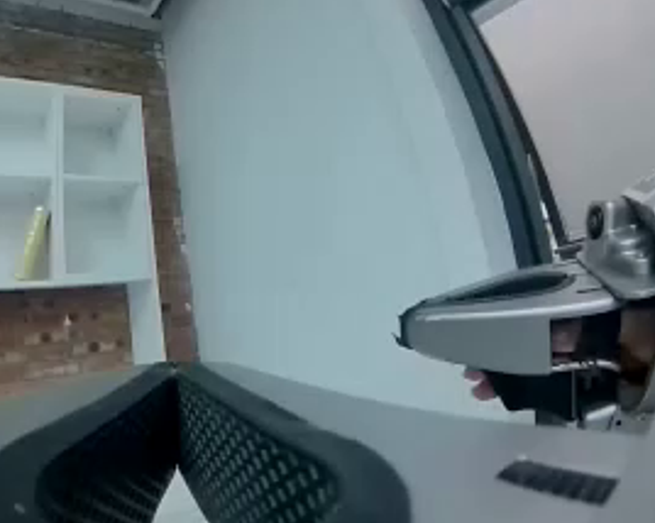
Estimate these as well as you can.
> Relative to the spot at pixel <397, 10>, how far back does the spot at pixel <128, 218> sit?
30.8 centimeters
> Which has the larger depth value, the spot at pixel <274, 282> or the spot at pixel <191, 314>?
the spot at pixel <191, 314>
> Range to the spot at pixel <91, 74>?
121.3 centimeters
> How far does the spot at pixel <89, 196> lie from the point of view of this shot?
107.1 centimeters
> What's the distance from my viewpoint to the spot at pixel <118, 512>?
7.6 centimeters
